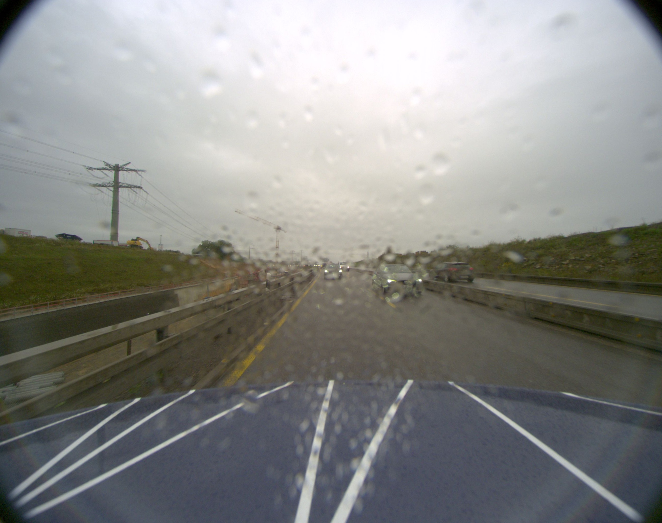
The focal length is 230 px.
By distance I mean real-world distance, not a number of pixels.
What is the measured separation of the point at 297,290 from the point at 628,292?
15015mm

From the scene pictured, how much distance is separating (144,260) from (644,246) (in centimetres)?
8703

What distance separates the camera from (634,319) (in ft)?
20.3

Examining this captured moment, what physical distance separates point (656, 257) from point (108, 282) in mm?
73287

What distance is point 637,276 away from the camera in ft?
46.9

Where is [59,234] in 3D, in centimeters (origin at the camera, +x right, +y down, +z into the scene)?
(-6439, -696, 5485)

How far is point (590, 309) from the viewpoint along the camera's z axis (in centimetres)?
739

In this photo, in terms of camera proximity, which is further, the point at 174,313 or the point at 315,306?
the point at 174,313

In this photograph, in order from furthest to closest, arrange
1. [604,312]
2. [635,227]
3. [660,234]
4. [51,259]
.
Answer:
[51,259]
[635,227]
[660,234]
[604,312]

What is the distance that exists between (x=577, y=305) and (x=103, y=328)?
2250 inches

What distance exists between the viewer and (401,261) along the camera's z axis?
201 ft

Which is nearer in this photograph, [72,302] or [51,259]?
[72,302]

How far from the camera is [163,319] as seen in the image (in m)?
49.8

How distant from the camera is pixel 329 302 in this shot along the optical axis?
9.63 meters

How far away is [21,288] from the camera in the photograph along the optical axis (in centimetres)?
3406

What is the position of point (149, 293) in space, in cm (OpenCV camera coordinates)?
(-3935, 635, 4990)

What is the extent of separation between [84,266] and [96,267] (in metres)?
1.98

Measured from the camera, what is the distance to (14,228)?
184 ft

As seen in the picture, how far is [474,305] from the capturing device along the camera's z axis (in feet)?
27.0

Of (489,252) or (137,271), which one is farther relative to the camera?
(137,271)

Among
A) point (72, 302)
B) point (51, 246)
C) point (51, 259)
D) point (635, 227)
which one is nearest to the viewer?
point (635, 227)

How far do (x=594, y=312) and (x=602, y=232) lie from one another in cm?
2183

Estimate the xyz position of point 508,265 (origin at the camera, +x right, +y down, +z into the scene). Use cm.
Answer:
(1730, 19, 2287)
